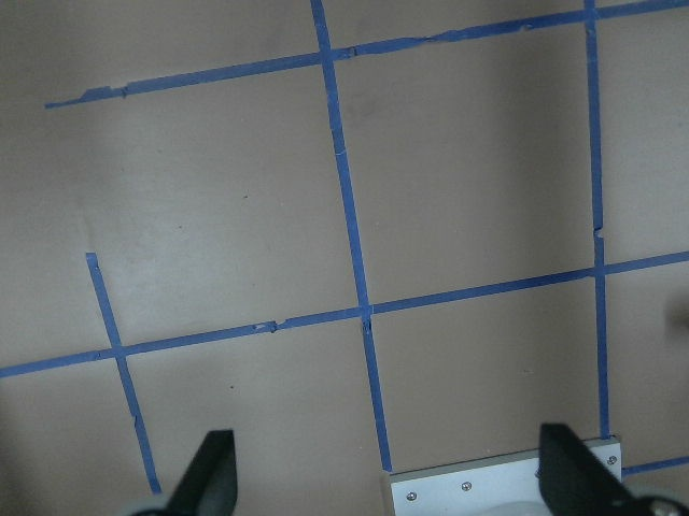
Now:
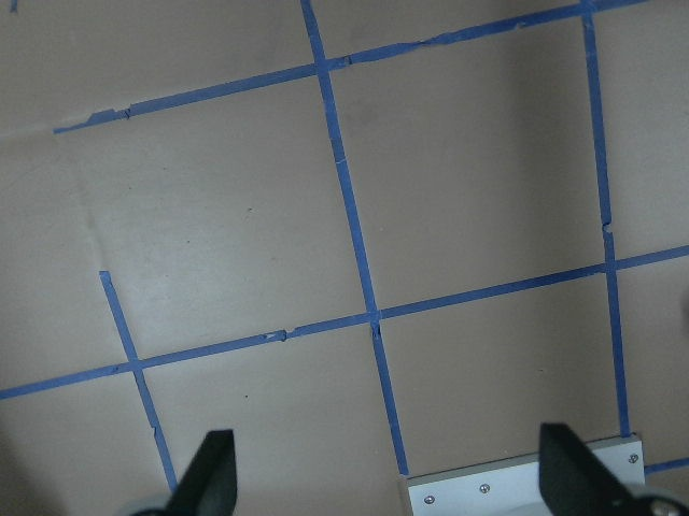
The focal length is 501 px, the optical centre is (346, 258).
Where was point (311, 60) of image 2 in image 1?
[316, 49]
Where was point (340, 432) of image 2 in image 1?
[325, 427]
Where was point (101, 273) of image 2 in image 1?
[88, 255]
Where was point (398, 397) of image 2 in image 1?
[386, 393]
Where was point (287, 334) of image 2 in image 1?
[277, 326]
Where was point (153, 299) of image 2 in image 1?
[140, 284]
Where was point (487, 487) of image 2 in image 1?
[468, 485]
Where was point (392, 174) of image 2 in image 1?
[391, 169]
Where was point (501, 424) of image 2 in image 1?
[485, 423]
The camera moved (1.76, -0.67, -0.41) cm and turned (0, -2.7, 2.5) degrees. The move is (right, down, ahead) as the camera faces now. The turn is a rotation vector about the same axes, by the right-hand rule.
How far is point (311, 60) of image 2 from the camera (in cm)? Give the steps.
In image 1: (316, 49)
Lens distortion: small
With the camera's turn undone = (316, 49) rotated by (0, 2.7, -2.5) degrees = (331, 50)
Parallax in x = 331 - 311 = 20 px
Pixels from centre = 331 - 346 = -15 px
Depth = (focal length * move right - pixels from centre * move ahead) / parallax = (501 * 1.76 - (-15) * (-0.41)) / 20 = (881.76 - 6.15) / 20 = 875.61 / 20 = 43.8 cm
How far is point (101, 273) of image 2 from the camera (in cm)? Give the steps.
In image 1: (88, 255)
Lens distortion: small
With the camera's turn undone = (88, 255) rotated by (0, 2.7, -2.5) degrees = (117, 266)
Parallax in x = 117 - 101 = 16 px
Pixels from centre = 117 - 346 = -229 px
Depth = (focal length * move right - pixels from centre * move ahead) / parallax = (501 * 1.76 - (-229) * (-0.41)) / 16 = (881.76 - 93.89) / 16 = 787.87 / 16 = 49.2 cm
